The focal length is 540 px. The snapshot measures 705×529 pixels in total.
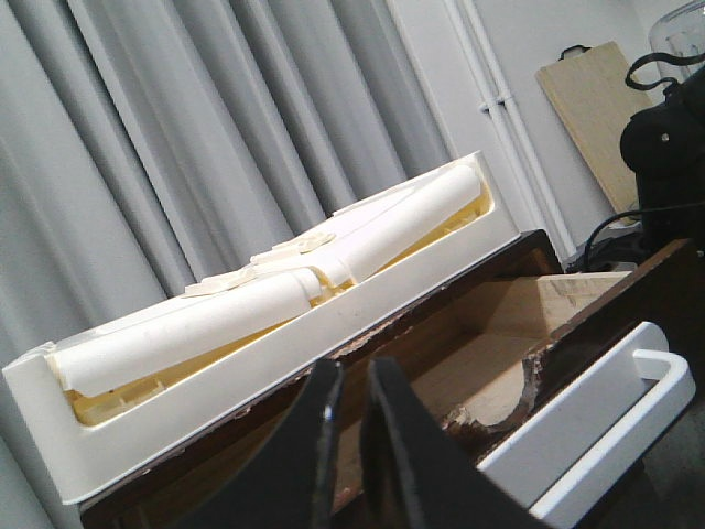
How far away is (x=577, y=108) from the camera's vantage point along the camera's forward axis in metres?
1.331

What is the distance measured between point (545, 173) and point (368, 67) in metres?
0.493

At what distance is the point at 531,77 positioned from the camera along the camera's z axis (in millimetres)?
1310

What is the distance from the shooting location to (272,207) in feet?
2.939

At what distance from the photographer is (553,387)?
247 millimetres

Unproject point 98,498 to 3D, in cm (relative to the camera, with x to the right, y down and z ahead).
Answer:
(-11.7, 11.8, 25.3)

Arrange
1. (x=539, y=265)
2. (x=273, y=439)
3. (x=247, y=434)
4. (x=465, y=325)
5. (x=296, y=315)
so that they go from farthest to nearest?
(x=465, y=325)
(x=539, y=265)
(x=296, y=315)
(x=247, y=434)
(x=273, y=439)

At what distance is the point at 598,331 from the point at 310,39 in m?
0.896

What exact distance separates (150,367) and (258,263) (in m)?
0.207

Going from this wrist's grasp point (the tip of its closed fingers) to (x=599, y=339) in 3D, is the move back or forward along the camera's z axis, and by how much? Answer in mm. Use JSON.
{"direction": "forward", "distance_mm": 147}

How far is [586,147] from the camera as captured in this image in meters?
1.321

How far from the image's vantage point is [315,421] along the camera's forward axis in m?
0.084

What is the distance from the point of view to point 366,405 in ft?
0.319

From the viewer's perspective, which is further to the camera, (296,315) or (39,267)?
(39,267)

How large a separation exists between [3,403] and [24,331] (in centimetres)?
9.7

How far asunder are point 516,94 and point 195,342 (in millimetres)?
1156

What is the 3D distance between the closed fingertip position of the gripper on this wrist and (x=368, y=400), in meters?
0.021

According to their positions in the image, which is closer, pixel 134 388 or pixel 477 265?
pixel 134 388

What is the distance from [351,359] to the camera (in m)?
0.323

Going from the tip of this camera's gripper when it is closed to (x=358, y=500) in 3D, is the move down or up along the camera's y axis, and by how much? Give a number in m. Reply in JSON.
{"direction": "down", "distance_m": 0.062}

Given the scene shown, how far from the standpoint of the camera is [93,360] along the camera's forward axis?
26.8cm

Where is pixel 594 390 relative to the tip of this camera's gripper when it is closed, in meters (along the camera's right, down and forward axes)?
(0.111, 0.035, 0.134)

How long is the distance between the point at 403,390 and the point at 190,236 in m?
0.774

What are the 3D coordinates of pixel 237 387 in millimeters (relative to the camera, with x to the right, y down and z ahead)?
(-63, 79, 297)

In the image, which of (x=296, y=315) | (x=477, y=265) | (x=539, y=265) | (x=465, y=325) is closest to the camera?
(x=296, y=315)

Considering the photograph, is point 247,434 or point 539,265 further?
point 539,265

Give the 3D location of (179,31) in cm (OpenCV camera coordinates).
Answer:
(-27.3, -33.1, 85.8)
